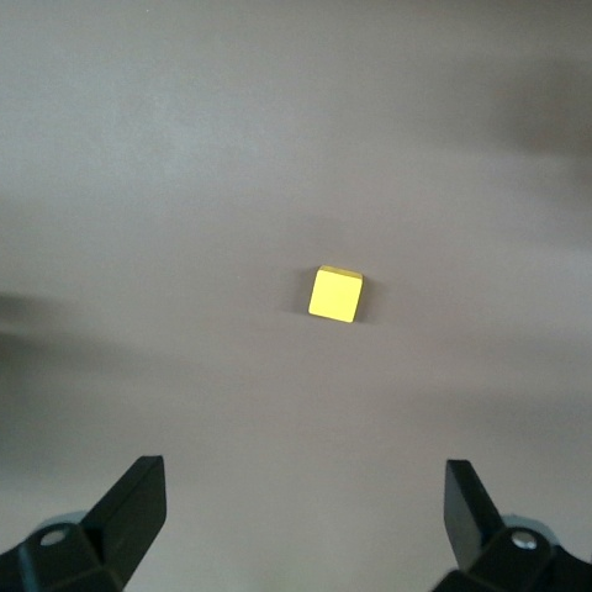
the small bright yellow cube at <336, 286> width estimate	5 centimeters
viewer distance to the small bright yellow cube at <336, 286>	52 centimeters
